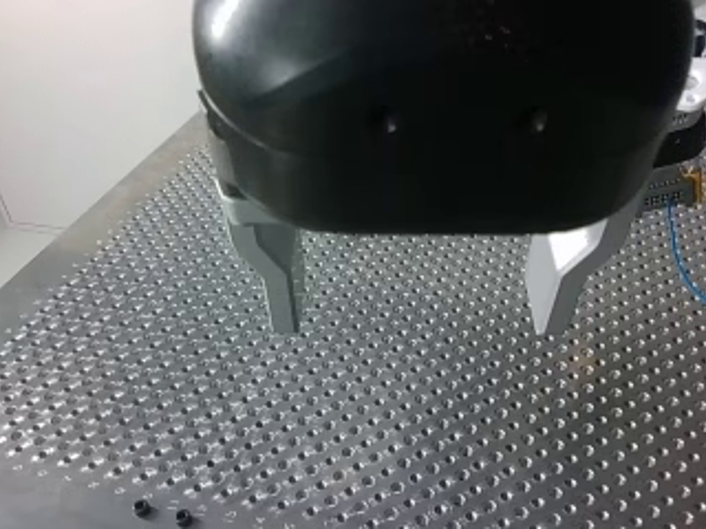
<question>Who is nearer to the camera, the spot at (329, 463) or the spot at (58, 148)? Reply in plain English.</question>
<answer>Between the spot at (58, 148) and the spot at (329, 463), the nearer to the camera turns out to be the spot at (329, 463).</answer>
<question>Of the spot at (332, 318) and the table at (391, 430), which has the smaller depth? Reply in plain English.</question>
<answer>Of the table at (391, 430) and the spot at (332, 318), the one nearer the lens is the table at (391, 430).</answer>
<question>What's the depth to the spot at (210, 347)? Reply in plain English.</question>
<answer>Seen from the camera, the spot at (210, 347) lies at a depth of 22.1in.</answer>
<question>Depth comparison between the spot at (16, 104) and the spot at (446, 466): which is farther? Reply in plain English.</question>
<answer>Comparing how far the spot at (16, 104) and the spot at (446, 466) are from the camera, the farther is the spot at (16, 104).</answer>
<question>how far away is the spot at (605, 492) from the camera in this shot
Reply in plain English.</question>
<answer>The image puts the spot at (605, 492) at a depth of 16.9in.</answer>
